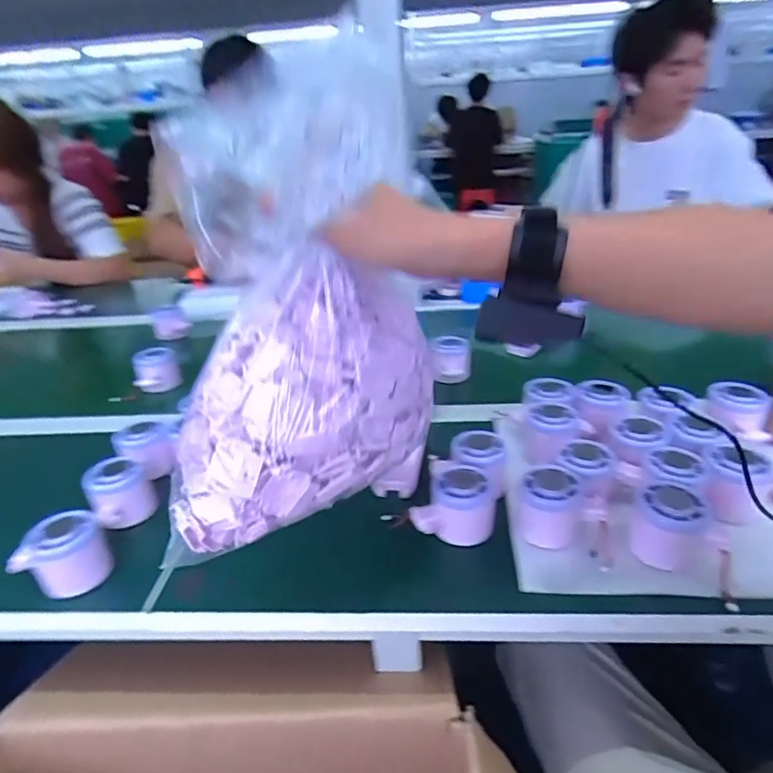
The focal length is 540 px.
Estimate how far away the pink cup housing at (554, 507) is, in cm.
48.8
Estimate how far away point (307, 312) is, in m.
0.362
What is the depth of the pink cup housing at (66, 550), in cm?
47.7
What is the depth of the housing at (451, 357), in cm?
79.3
